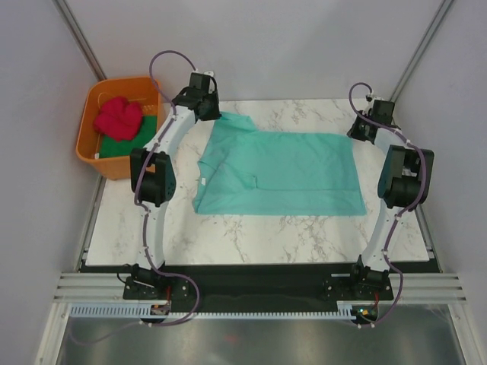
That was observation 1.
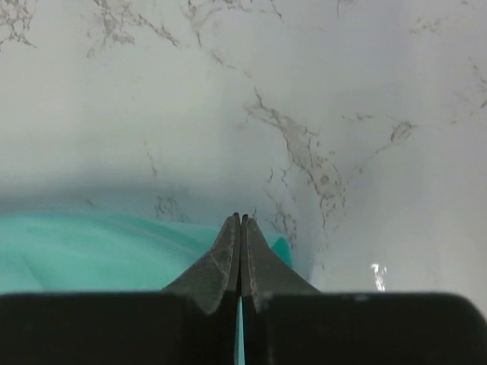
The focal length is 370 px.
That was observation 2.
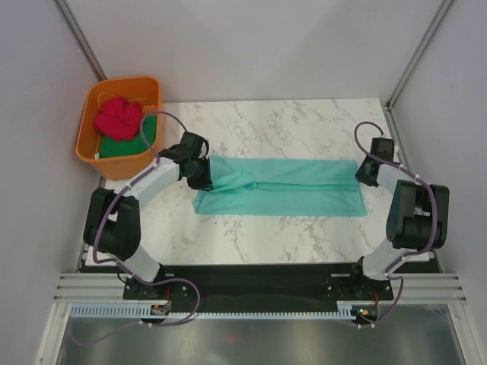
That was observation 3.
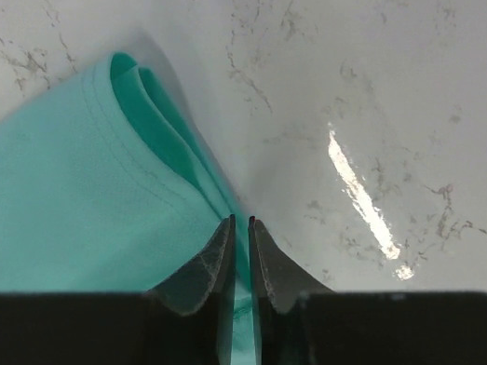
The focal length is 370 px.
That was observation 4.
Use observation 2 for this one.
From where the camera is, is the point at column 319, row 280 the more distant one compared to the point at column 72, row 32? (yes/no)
no
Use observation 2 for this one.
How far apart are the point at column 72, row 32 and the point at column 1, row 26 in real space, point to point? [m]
0.058 meters
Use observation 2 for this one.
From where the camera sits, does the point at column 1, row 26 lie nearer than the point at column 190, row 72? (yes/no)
no
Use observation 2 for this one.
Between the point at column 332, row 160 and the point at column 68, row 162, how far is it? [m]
0.161 meters
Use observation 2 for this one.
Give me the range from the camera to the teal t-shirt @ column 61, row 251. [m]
0.213 meters
